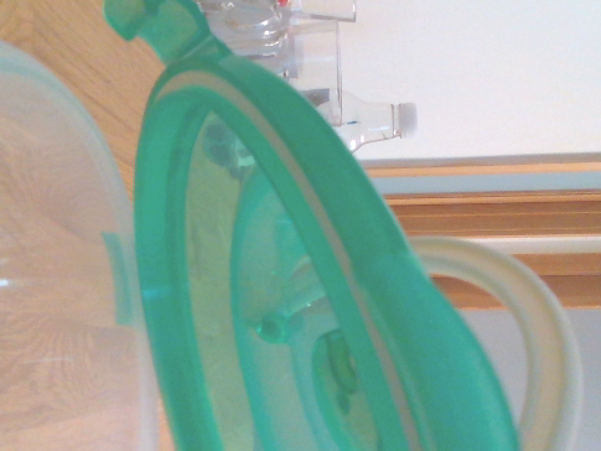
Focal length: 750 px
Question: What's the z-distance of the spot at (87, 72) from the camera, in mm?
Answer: 437 mm

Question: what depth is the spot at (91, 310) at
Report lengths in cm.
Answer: 41.6 cm

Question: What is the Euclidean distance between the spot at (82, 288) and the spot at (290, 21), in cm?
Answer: 35.4 cm

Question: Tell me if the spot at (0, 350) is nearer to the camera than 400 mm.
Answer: Yep

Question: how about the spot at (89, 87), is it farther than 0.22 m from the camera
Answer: Yep

